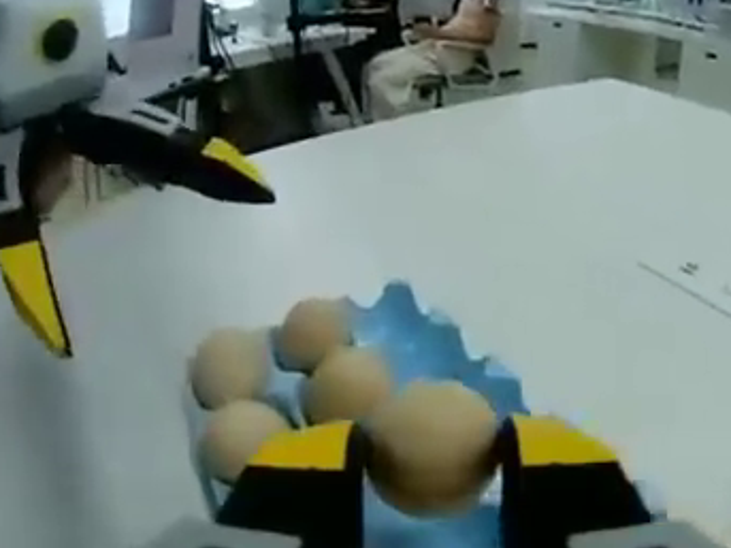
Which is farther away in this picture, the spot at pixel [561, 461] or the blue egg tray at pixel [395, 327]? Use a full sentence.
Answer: When the spot at pixel [561, 461] and the blue egg tray at pixel [395, 327] are compared by camera distance, the farther is the blue egg tray at pixel [395, 327].
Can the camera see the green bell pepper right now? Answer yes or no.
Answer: No
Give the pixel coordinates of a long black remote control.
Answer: I'd need a view that shows the long black remote control, and this one doesn't.
